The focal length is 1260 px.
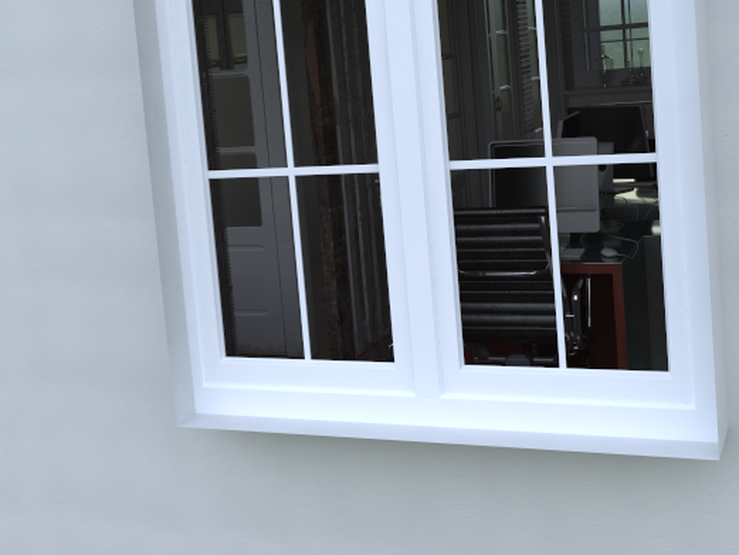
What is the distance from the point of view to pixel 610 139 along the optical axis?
7.20 metres

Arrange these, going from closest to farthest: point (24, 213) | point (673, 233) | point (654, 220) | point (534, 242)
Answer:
point (673, 233) → point (24, 213) → point (534, 242) → point (654, 220)

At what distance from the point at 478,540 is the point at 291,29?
6.55m

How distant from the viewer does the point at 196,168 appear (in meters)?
3.66

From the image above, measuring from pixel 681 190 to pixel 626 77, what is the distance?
18.9 ft

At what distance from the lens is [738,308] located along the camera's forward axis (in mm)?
3346

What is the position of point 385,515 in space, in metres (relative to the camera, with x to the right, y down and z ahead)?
(0.04, 0.70, 3.82)

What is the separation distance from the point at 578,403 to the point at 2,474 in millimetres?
2050

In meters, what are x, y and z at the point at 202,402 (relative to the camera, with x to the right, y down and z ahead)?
(-0.51, 0.38, 3.80)

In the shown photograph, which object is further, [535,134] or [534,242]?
[535,134]

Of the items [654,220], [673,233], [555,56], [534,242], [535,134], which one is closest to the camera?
[673,233]

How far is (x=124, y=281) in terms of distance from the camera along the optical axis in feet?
13.0

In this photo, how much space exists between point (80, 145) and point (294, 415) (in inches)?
43.1

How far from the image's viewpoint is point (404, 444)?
3.75m

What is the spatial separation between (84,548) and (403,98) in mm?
1945

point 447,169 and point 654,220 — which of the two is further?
point 654,220

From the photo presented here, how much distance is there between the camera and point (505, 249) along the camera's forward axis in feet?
17.0

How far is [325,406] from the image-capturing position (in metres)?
3.66

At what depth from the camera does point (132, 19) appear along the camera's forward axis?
3760mm

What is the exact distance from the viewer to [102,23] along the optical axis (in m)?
3.80

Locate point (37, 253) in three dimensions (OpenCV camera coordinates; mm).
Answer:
(-1091, -75, 4062)

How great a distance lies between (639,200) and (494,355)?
68.5 inches

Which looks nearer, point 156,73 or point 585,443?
point 585,443
